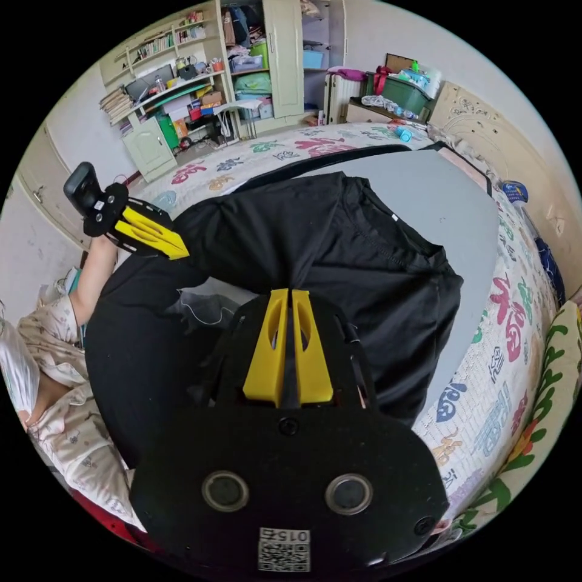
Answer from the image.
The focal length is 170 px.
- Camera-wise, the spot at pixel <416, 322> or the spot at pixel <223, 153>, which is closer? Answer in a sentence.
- The spot at pixel <416, 322> is closer to the camera.
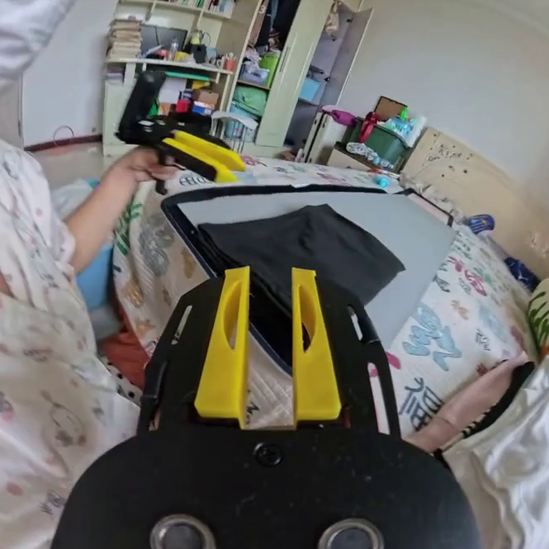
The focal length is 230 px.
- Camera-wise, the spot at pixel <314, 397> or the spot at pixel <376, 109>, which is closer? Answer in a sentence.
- The spot at pixel <314, 397> is closer to the camera.
